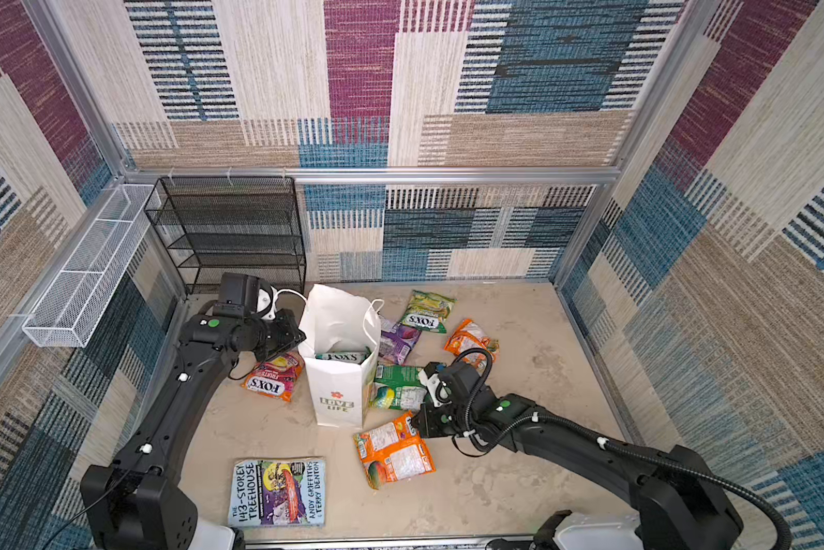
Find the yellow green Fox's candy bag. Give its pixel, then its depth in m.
(424, 311), 1.124 m
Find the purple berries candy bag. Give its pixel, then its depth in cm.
(398, 341), 106.9 cm
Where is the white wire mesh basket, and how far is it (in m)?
(72, 310), 0.718 m
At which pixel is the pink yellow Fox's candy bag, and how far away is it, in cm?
(278, 376), 98.1 cm
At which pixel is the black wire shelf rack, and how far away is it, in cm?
(212, 227), 110.5 cm
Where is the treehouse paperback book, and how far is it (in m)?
(265, 493), 0.813 m
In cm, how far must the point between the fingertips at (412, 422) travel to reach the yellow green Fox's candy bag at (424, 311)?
37.4
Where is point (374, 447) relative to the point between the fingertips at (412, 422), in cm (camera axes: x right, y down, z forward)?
-8.2, 5.7, 0.4
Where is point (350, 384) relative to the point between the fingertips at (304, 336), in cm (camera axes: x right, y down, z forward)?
9.5, 9.2, -2.8
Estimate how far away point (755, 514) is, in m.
0.666
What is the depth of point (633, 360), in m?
0.959
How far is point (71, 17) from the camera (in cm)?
72.6
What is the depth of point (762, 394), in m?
0.650
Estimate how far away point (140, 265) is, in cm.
104.8
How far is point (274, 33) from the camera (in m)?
0.749
